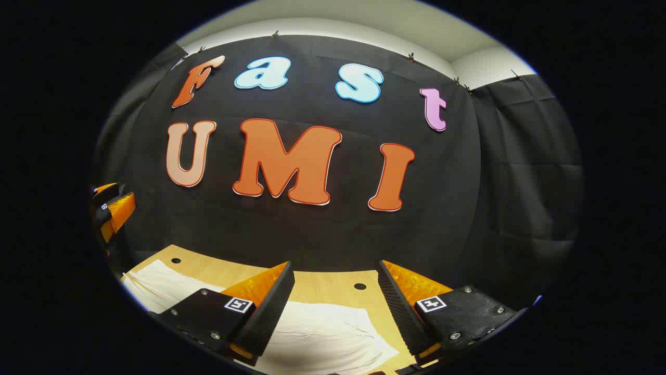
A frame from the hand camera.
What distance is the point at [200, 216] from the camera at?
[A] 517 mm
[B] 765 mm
[A] 517 mm
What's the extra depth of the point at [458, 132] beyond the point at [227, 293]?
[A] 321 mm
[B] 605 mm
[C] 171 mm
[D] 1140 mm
[B] 605 mm
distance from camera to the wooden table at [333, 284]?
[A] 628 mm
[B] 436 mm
[A] 628 mm
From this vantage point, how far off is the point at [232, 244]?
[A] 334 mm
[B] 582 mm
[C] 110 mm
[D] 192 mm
[B] 582 mm
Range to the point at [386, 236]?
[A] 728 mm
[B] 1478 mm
[A] 728 mm
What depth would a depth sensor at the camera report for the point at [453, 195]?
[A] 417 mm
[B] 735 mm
[B] 735 mm
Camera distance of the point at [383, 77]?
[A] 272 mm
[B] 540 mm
[B] 540 mm
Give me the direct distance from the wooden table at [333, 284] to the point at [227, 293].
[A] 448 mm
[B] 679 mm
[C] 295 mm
[B] 679 mm
